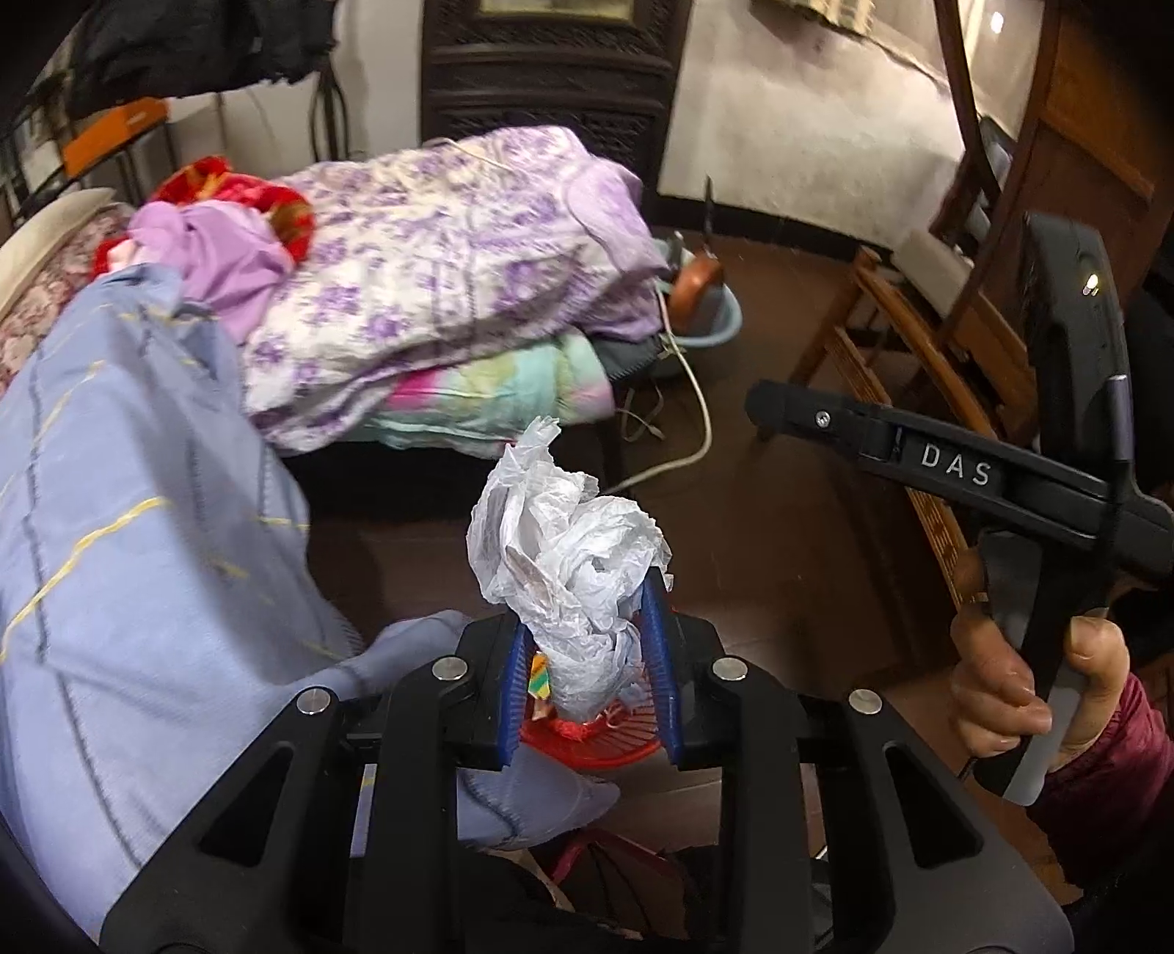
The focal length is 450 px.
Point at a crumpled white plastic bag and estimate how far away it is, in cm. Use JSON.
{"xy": [569, 557], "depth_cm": 10.8}
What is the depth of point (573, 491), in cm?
11.7
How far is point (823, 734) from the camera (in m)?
0.062
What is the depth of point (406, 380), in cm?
43.0
